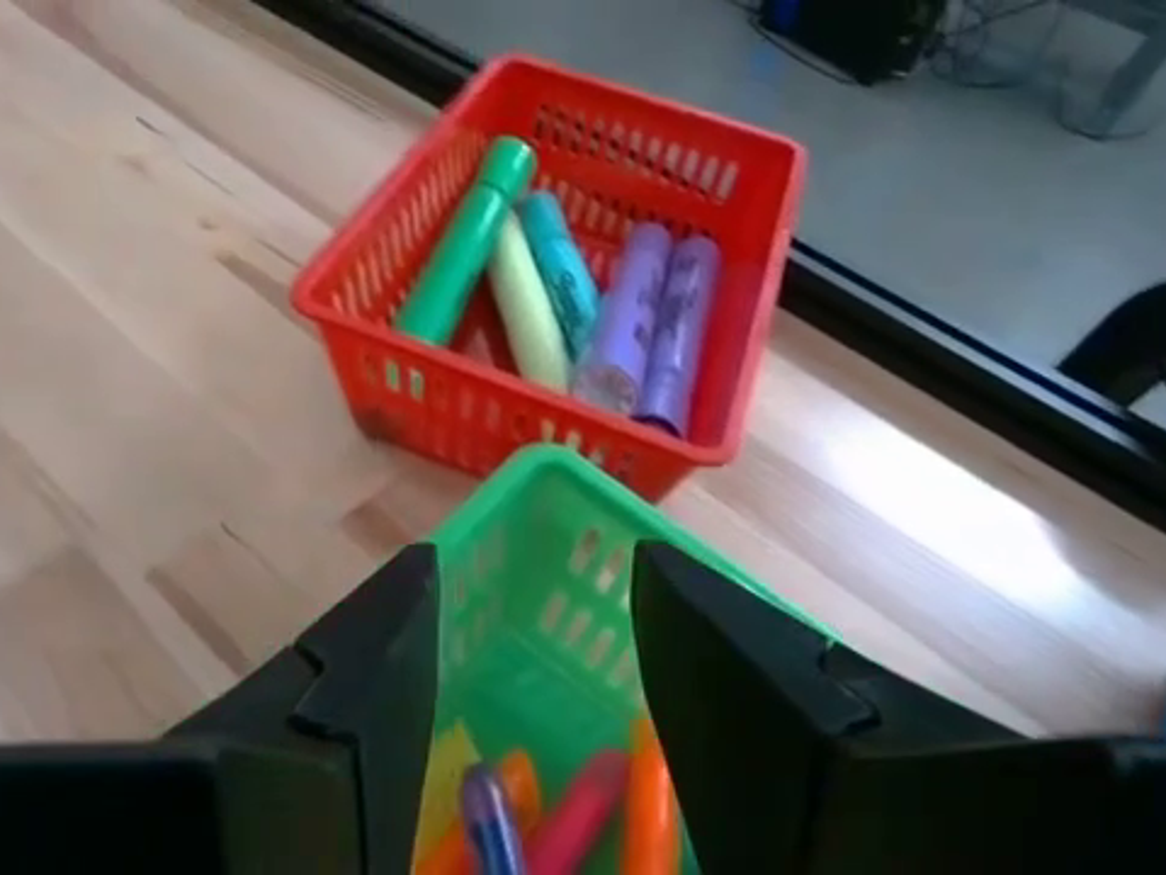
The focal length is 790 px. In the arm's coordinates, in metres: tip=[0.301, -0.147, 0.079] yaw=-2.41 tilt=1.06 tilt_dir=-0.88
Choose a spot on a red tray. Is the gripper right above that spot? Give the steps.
Red tray: at (555, 244)
Where the gripper would land: (496, 766)
Error right in the image ≈ 0.022 m
Error up in the image ≈ 0.171 m
Image right, in the arm's axes = (cos(yaw), sin(yaw)) = (cos(-2.41), sin(-2.41)) = (-0.744, -0.668)
Image up, in the arm's axes = (-sin(yaw), cos(yaw)) = (0.668, -0.744)
Move = error right · image right + error up · image up = 0.022 · (-0.744, -0.668) + 0.171 · (0.668, -0.744) = (0.098, -0.142) m
Goal = tip + move = (0.301, -0.147) + (0.098, -0.142) = (0.399, -0.289) m
Distance to move = √(0.098² + (-0.142)²) = 0.173 m
Lined up (within 0.02 m)? 0.173 ≥ 0.02, so no
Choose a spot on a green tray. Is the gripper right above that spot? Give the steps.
Green tray: at (555, 560)
Where the gripper would land: (496, 766)
Error right in the image ≈ 0.011 m
Error up in the image ≈ 0.040 m
Image right, in the arm's axes = (cos(yaw), sin(yaw)) = (cos(-2.41), sin(-2.41)) = (-0.744, -0.668)
Image up, in the arm's axes = (-sin(yaw), cos(yaw)) = (0.668, -0.744)
Move = error right · image right + error up · image up = 0.011 · (-0.744, -0.668) + 0.040 · (0.668, -0.744) = (0.019, -0.037) m
Goal = tip + move = (0.301, -0.147) + (0.019, -0.037) = (0.320, -0.184) m
Distance to move = √(0.019² + (-0.037)²) = 0.042 m
Lined up (within 0.02 m)? 0.042 ≥ 0.02, so no
